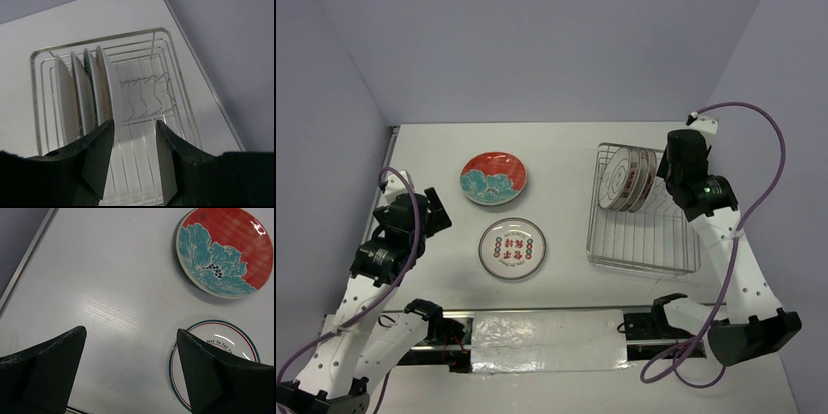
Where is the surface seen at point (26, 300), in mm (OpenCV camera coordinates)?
(-226, -24, 339)

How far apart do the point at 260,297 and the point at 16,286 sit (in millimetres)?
545

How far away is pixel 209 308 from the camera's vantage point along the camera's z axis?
0.38 m

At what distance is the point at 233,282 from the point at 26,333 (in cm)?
43.7

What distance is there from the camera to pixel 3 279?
0.36 meters

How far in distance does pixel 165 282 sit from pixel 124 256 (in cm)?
10.9

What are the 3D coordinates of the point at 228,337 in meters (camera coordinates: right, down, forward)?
(0.202, 0.054, 0.370)

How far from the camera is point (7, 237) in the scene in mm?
337

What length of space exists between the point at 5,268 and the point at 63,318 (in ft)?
0.55

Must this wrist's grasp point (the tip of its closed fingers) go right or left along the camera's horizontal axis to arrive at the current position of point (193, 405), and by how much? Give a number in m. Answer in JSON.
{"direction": "right", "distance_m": 0.041}

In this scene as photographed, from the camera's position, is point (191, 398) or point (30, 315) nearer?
point (191, 398)

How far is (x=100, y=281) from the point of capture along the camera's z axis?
0.36 metres

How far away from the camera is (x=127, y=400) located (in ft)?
1.09

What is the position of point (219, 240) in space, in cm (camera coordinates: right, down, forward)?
(18.1, -15.8, 36.5)

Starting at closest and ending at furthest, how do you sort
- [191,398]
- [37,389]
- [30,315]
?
1. [37,389]
2. [191,398]
3. [30,315]

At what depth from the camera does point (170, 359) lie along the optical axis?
1.145 feet

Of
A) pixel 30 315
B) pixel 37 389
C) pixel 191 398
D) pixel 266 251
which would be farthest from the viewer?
pixel 266 251

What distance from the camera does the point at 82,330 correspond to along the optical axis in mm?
145

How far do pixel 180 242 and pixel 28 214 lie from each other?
33.2cm

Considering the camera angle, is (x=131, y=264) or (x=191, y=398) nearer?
(x=191, y=398)

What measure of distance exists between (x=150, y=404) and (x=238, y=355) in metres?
0.22

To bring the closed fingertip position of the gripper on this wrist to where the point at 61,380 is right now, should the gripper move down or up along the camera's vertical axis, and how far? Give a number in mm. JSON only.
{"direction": "down", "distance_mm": 26}

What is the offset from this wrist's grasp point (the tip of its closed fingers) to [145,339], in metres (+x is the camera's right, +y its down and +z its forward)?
(0.024, 0.040, 0.203)

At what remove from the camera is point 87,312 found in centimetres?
34.8

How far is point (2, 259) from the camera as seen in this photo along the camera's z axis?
0.34m

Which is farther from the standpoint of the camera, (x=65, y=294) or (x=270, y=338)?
(x=270, y=338)

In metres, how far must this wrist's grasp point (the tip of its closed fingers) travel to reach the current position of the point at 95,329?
0.21
